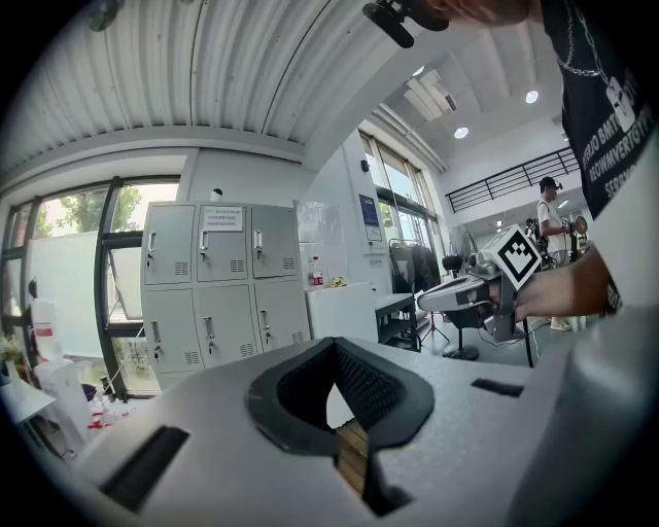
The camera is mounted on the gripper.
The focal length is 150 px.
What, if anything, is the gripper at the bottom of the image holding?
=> The gripper does not appear to be holding anything.
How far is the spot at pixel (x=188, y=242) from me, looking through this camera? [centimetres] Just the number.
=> 64.4
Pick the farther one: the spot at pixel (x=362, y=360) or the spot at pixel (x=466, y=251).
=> spot at pixel (x=466, y=251)
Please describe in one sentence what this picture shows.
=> A wide-angle view from a gripper shows a bright indoor space with grey metal cabinets, large windows, a person at the right whose hand is near a device bearing a black-and-white square marker, and another person standing in the background.
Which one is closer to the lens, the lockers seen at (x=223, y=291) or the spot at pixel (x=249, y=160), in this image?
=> lockers seen at (x=223, y=291)
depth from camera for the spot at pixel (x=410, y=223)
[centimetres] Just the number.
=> 338.9
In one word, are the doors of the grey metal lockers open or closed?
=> Closed
